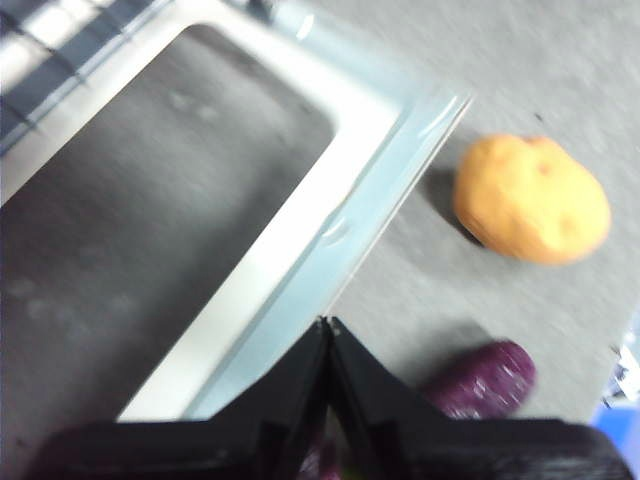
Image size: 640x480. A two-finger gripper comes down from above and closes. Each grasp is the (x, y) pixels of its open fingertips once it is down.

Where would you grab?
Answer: [[263, 199], [365, 275]]

